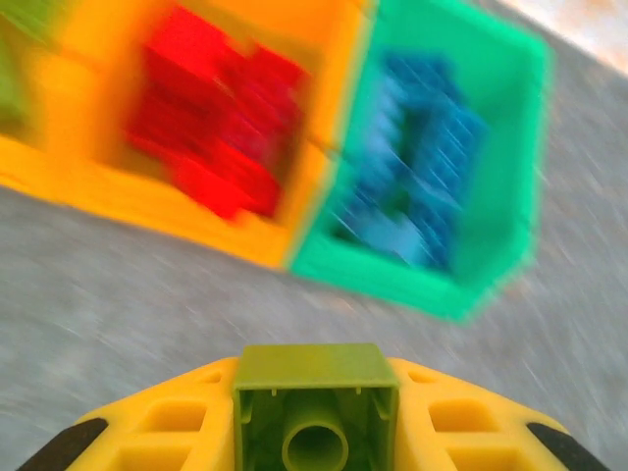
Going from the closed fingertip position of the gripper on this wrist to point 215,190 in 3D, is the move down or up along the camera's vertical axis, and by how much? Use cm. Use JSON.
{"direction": "up", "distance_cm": 5.8}

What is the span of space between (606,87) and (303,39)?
11.91 inches

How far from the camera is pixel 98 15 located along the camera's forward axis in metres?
0.172

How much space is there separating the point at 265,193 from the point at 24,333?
0.154 m

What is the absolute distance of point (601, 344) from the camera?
1.013 ft

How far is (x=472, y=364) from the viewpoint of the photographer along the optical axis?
276 millimetres

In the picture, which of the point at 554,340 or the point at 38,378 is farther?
the point at 554,340

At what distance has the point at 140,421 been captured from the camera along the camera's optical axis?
2.65 inches

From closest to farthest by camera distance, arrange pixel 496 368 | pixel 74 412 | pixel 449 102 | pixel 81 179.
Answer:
pixel 81 179, pixel 74 412, pixel 449 102, pixel 496 368

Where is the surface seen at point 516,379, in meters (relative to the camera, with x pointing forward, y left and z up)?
(0.283, -0.154, -0.106)

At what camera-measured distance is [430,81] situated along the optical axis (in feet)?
0.842

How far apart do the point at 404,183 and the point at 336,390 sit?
196 mm

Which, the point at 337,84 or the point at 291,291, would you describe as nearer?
the point at 337,84

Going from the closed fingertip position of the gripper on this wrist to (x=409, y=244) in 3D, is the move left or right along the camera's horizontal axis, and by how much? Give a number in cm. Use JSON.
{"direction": "right", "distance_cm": 5.7}

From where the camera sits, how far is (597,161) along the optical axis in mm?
344

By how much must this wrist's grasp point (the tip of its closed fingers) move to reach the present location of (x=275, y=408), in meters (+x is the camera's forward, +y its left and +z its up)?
(-0.011, 0.008, -0.002)

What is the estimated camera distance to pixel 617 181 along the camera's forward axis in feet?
1.136

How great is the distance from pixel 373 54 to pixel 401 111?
0.061 m

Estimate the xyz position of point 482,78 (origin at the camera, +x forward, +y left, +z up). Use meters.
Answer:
(0.260, -0.118, 0.107)

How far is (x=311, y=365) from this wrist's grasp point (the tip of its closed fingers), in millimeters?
14

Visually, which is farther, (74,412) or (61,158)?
(74,412)

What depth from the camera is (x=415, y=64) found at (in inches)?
10.12

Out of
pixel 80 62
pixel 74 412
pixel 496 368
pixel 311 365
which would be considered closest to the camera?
pixel 311 365

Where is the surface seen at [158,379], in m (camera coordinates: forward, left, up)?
(0.224, 0.088, -0.083)

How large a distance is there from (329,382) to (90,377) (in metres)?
0.195

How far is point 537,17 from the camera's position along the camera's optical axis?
0.363 metres

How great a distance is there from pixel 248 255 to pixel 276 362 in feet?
0.452
